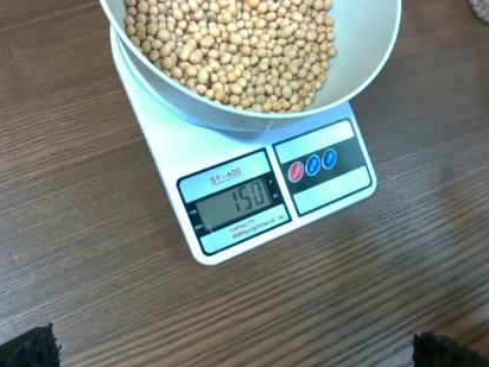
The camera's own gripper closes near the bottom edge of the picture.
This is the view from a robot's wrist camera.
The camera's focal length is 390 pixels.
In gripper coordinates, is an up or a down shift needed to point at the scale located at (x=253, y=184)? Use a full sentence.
In the gripper's frame, pointing straight at the scale located at (x=253, y=184) requires the gripper to move down.
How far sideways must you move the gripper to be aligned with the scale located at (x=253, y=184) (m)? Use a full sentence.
For the fingers to line up with the scale located at (x=253, y=184), the hand should shift 0.006 m right.
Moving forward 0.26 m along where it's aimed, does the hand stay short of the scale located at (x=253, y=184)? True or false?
false
